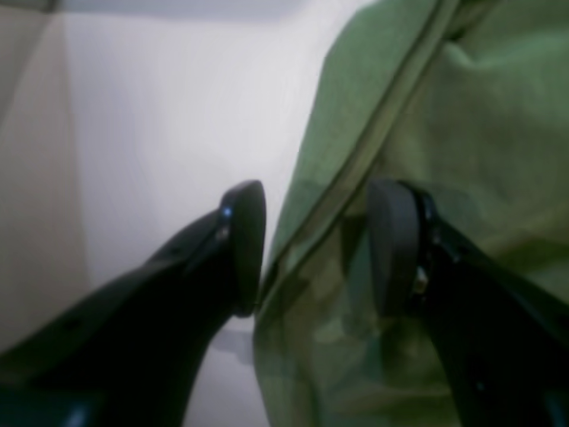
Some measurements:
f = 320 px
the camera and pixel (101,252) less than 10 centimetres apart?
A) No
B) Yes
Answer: A
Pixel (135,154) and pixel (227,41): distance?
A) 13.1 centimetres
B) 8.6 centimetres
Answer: B
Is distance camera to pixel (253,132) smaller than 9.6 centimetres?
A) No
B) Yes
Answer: A
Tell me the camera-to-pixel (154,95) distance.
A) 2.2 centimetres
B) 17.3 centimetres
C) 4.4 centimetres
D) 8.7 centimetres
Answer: B
